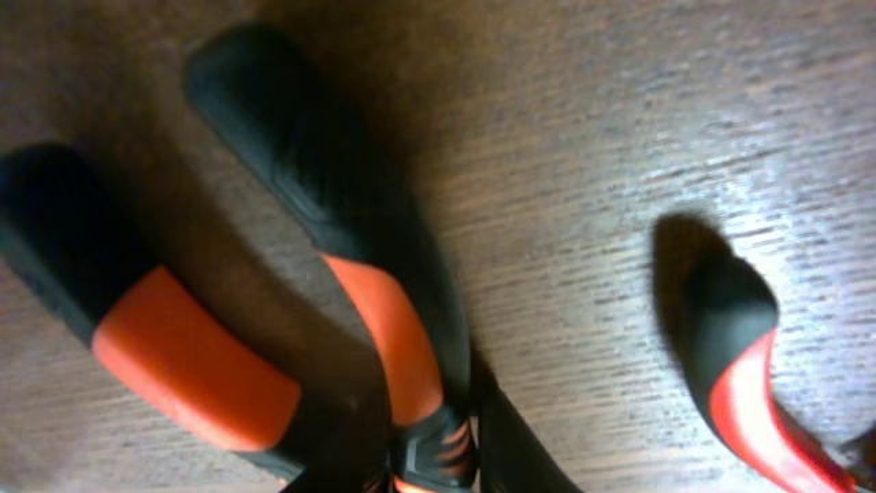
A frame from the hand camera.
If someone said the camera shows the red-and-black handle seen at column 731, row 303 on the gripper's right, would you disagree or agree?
agree
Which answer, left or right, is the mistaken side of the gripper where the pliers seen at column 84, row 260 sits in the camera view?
right
